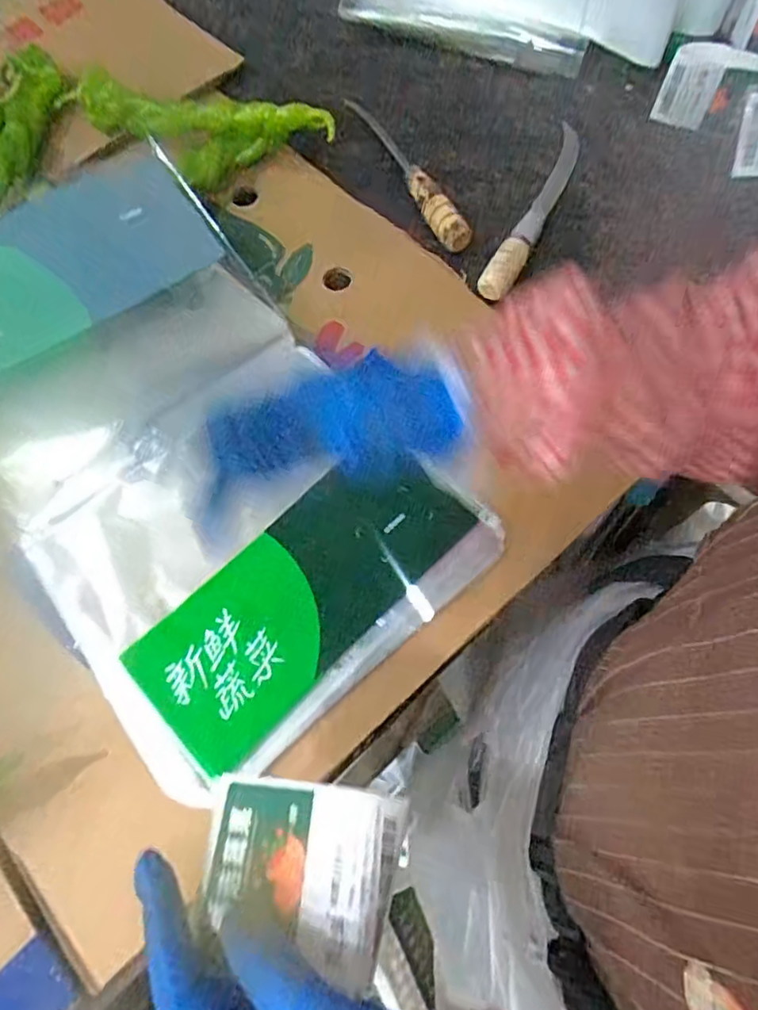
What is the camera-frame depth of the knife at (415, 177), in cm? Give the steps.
Opposite edges: (351, 100), (457, 254)
Physical size parallel to the image plane ≈ 15.7 cm
Size in the image = sqrt((457 - 351)^2 + (254 - 100)^2) = 187 px
Focal length ≈ 620 px
Distance = focal length * physical size / size in the image = 620 * 15.7 / 187 = 52.1 cm
